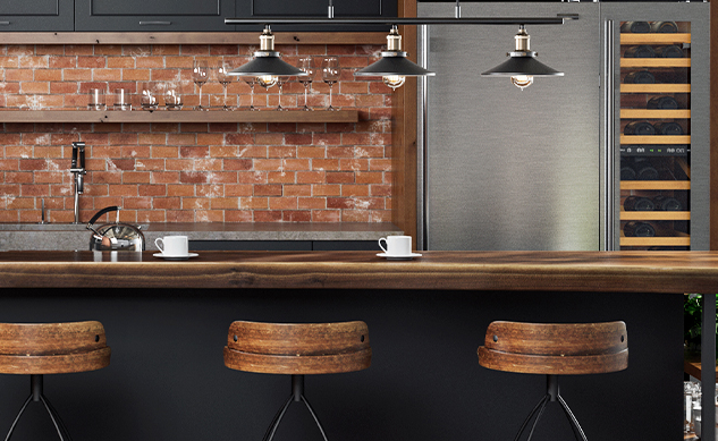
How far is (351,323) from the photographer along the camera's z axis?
4.16 metres

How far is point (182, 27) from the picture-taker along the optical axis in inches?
259

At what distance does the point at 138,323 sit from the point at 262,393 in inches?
21.1

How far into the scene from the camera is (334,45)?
23.1 feet

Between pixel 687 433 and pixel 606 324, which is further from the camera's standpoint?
pixel 687 433

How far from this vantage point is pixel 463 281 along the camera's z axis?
14.3 ft

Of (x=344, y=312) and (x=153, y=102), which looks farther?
(x=153, y=102)

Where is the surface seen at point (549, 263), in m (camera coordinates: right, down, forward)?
(0.67, 0.15, 4.51)

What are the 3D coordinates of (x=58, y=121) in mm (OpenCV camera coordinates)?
(-1647, -541, 6689)

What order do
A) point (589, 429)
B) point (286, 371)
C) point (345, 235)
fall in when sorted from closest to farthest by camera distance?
point (286, 371) < point (589, 429) < point (345, 235)

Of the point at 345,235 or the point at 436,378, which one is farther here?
the point at 345,235

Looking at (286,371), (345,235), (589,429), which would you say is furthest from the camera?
(345,235)

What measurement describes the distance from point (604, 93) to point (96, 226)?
2.70 metres

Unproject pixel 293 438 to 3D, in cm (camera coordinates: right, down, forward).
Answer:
(-25, 82, 470)

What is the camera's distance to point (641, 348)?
4.78m

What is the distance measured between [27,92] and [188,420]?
2.92 m

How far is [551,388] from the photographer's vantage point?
14.2 feet

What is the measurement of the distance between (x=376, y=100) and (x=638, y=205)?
5.08 feet

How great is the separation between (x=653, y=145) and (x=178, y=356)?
10.1ft

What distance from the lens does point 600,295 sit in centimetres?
475

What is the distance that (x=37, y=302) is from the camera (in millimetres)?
4560

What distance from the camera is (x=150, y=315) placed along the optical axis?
462cm

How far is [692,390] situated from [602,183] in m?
1.61
